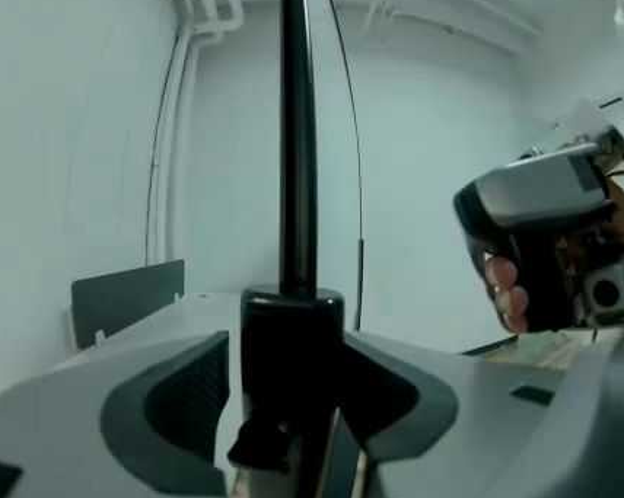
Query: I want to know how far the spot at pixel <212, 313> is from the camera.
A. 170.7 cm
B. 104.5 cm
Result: B
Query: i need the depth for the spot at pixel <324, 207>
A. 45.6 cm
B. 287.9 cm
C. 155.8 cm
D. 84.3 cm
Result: C
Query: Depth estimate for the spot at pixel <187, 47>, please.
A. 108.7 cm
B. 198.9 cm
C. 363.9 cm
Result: A
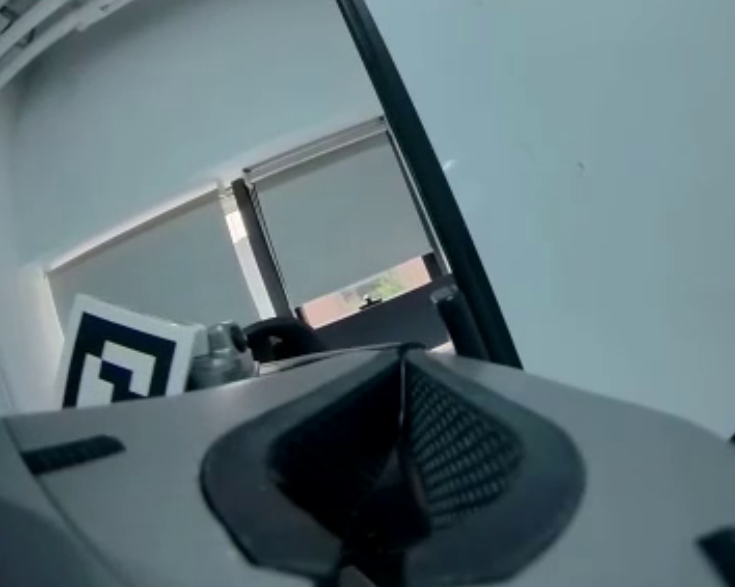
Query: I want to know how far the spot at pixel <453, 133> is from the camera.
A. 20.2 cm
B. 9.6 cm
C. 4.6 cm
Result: A
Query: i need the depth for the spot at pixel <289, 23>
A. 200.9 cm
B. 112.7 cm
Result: B
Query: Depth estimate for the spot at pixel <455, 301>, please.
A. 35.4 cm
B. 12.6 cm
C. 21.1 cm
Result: C
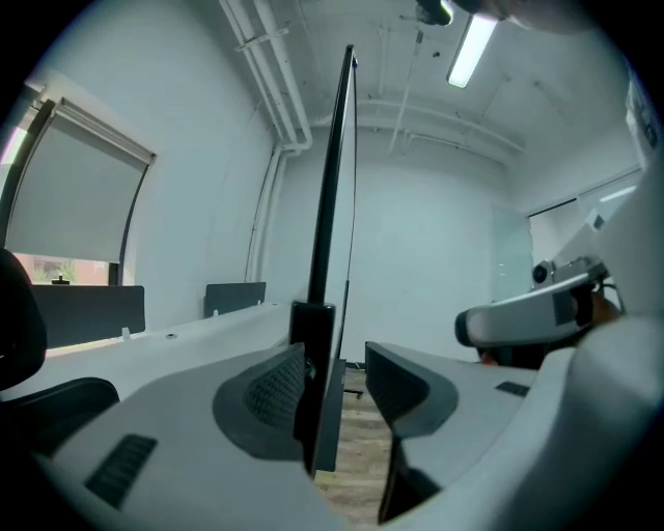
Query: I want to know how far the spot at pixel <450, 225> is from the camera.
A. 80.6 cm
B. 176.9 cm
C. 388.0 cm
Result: B
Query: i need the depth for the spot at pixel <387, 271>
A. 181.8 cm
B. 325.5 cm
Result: A
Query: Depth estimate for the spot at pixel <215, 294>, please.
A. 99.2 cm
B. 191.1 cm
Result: A
